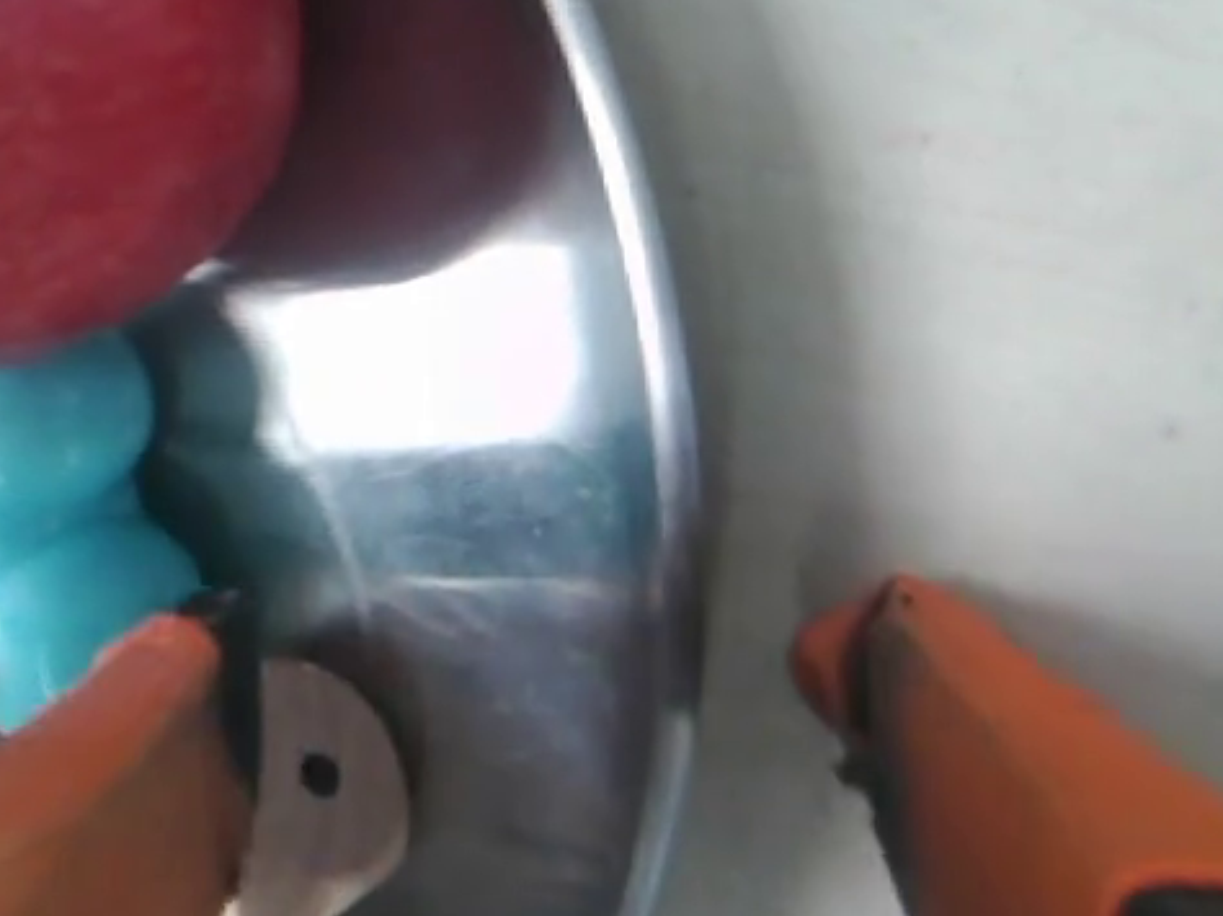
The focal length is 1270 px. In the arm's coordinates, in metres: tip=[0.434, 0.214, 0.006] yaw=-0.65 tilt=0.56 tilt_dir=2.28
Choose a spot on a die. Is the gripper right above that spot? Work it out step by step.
Die: at (313, 816)
Going straight down, the gripper lands at: (606, 664)
Error right in the picture ~ -0.024 m
Error up in the picture ~ -0.017 m
Picture right, in the arm's axes = (cos(yaw), sin(yaw)) = (cos(-0.65), sin(-0.65)) = (0.796, -0.605)
Picture up, in the arm's axes = (-sin(yaw), cos(yaw)) = (0.605, 0.796)
Move = error right * picture right + error up * picture up = -0.024 * (0.796, -0.605) + (-0.017) * (0.605, 0.796) = (-0.029, 0.001) m
New position = tip + move = (0.434, 0.214) + (-0.029, 0.001) = (0.405, 0.215) m
Length of the move = sqrt((-0.029)**2 + 0.001**2) = 0.029 m
Lined up (within 0.02 m)? 0.029 >= 0.02, so no
